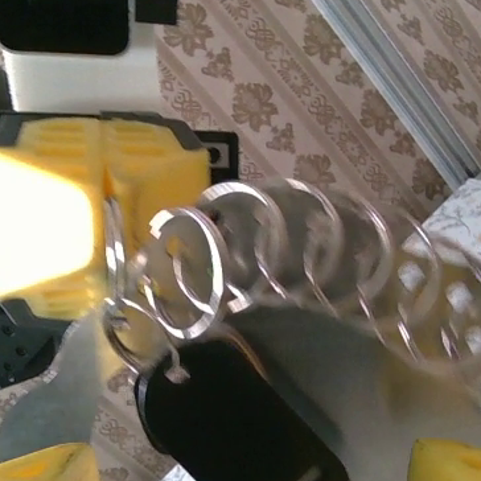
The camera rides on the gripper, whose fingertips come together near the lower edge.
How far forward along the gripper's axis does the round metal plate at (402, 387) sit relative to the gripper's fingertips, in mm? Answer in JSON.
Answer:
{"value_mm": 12}
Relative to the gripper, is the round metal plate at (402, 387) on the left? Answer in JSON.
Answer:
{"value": false}
